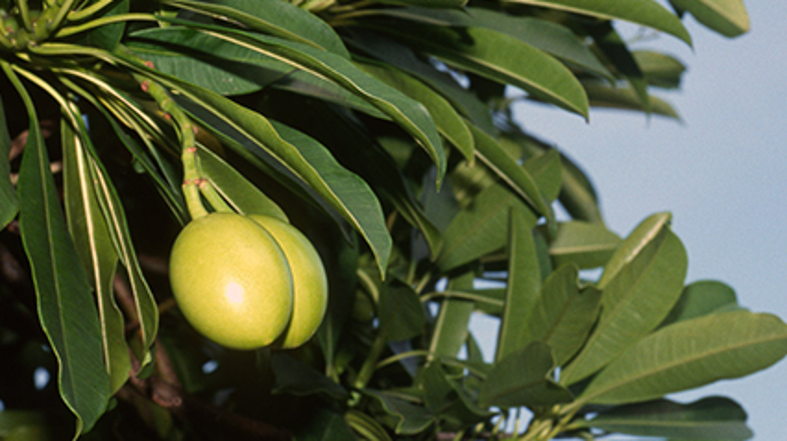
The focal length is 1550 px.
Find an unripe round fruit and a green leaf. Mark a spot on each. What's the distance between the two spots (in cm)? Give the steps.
Unripe round fruit: at (231, 281), depth: about 66.8 cm
Green leaf: at (61, 290), depth: about 74.4 cm
Difference in the image plane: about 8.0 cm
Depth difference = 74.4 - 66.8 = 7.6 cm
Straight-line distance = sqrt(difference in the image plane^2 + depth difference^2) = sqrt(8.0^2 + 7.6^2) = 11.0 cm
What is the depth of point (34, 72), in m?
0.814
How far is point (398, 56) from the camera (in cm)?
91.5
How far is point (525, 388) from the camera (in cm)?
95.6
